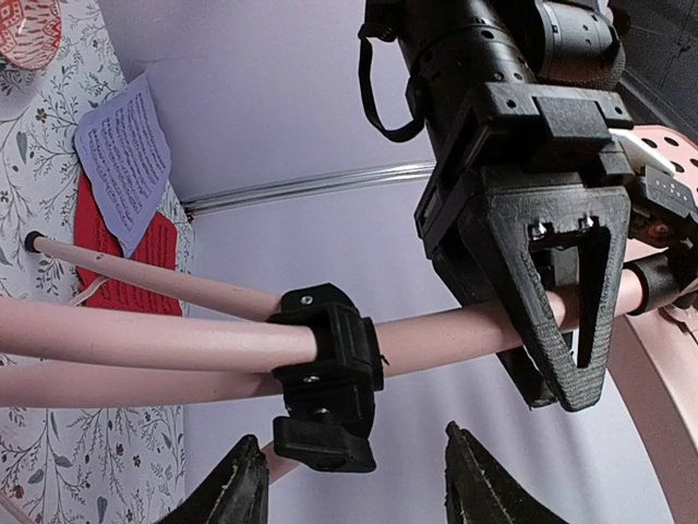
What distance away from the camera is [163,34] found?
49.1cm

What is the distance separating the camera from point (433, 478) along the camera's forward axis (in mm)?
475

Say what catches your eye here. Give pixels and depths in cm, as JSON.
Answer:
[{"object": "collar knob", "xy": [325, 442], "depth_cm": 8.7}, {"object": "pole", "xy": [458, 333], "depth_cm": 11.4}]

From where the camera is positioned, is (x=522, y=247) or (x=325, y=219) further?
(x=325, y=219)

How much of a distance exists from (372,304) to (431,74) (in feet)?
1.778

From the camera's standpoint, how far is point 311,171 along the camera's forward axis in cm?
81.1

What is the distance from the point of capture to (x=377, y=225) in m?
0.770

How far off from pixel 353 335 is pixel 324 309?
10mm

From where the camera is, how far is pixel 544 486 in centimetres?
44.8

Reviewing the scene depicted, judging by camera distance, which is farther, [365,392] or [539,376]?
[539,376]

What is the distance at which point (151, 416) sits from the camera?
43.2cm

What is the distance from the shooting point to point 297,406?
0.320ft

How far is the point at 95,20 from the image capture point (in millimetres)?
364

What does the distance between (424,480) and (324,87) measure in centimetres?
68.8

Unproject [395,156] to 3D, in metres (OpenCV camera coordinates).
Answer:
(0.101, -0.232, 0.814)

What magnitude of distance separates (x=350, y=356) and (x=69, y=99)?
460 millimetres

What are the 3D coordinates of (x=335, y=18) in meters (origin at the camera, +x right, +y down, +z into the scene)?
(-0.026, -0.407, 0.537)

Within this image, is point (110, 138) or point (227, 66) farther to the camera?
point (227, 66)
